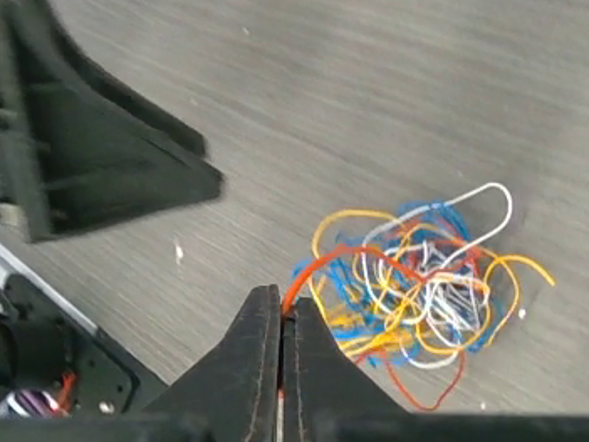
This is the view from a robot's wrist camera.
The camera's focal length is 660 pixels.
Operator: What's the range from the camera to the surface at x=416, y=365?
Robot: About 428 mm.
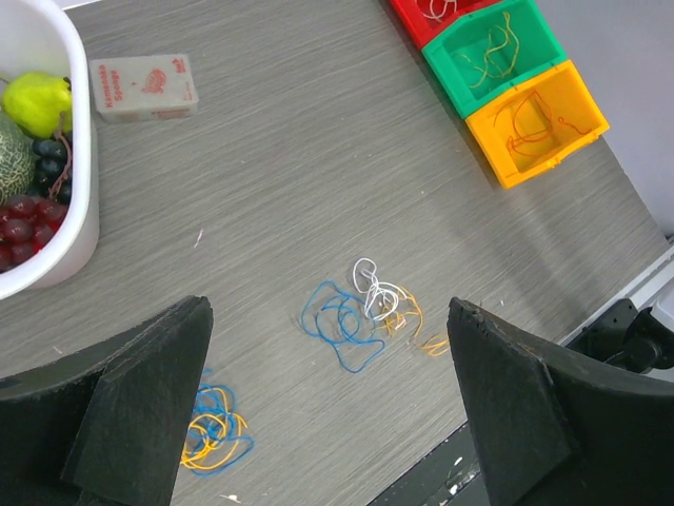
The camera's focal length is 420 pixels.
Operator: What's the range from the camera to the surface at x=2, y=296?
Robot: About 301 mm.
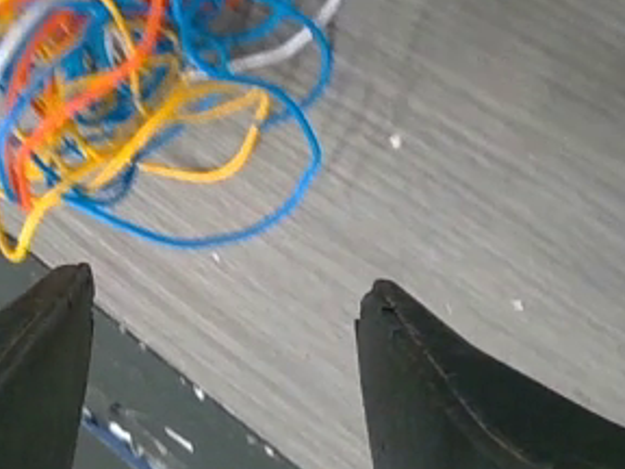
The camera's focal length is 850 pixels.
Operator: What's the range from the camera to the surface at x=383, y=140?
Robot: About 208 mm.
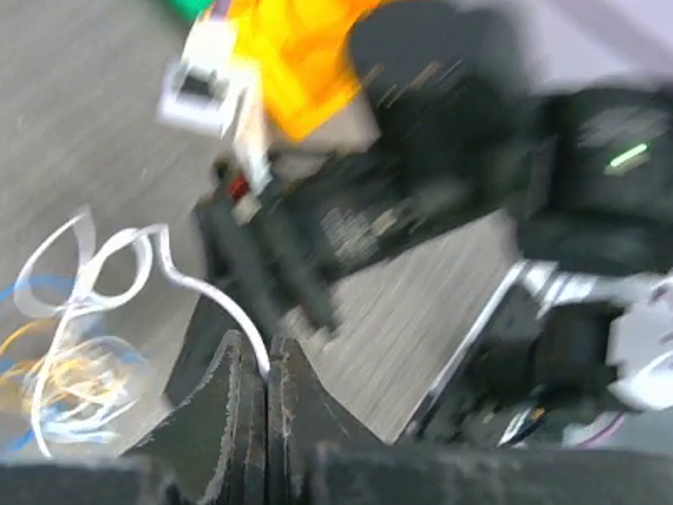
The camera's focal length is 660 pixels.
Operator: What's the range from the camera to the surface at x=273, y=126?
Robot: About 543 mm.
